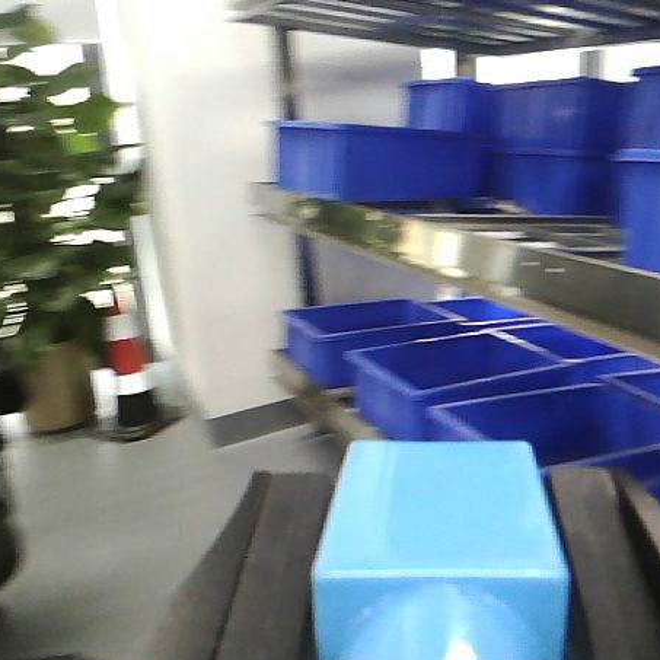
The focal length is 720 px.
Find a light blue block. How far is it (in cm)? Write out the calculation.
Position in the image: (442, 579)
Edge pixels: (313, 570), (567, 570)
Apparent size = 567 - 313 = 254 px
Actual size: about 3.0 cm
Depth = focal length * actual size / apparent size = 720 * 3.0 / 254 = 8.5 cm
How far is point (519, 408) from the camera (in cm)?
151.1
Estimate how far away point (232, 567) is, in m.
0.09
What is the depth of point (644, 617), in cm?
8.5
